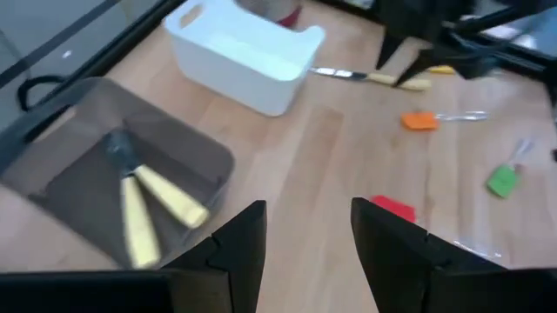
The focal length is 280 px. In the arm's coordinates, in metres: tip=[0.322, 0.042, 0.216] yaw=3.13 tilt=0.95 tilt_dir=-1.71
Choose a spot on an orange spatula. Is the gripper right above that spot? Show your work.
Orange spatula: pixel (419, 121)
Where the gripper would land: (253, 294)
Offset right in the image ≈ 0.252 m
Offset up in the image ≈ 0.258 m
Image right, in the arm's axes = (cos(yaw), sin(yaw)) = (cos(3.13), sin(3.13)) = (-1.000, 0.012)
Image up, in the arm's axes = (-sin(yaw), cos(yaw)) = (-0.012, -1.000)
Move = offset right * image right + offset up * image up = 0.252 * (-1.000, 0.012) + 0.258 * (-0.012, -1.000) = (-0.255, -0.255) m
New position = tip + move = (0.322, 0.042) + (-0.255, -0.255) = (0.067, -0.213) m
Length of the move = sqrt((-0.255)^2 + (-0.255)^2) = 0.361 m
Lined up (within 0.02 m)? 0.361 >= 0.02, so no
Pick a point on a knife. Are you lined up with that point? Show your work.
Knife: pixel (366, 76)
Where the gripper would land: (253, 294)
Offset right in the image ≈ 0.177 m
Offset up in the image ≈ 0.347 m
Image right, in the arm's axes = (cos(yaw), sin(yaw)) = (cos(3.13), sin(3.13)) = (-1.000, 0.012)
Image up, in the arm's axes = (-sin(yaw), cos(yaw)) = (-0.012, -1.000)
Move = offset right * image right + offset up * image up = 0.177 * (-1.000, 0.012) + 0.347 * (-0.012, -1.000) = (-0.181, -0.345) m
New position = tip + move = (0.322, 0.042) + (-0.181, -0.345) = (0.141, -0.303) m
Length of the move = sqrt((-0.181)^2 + (-0.345)^2) = 0.390 m
Lined up (within 0.02 m)? 0.390 >= 0.02, so no
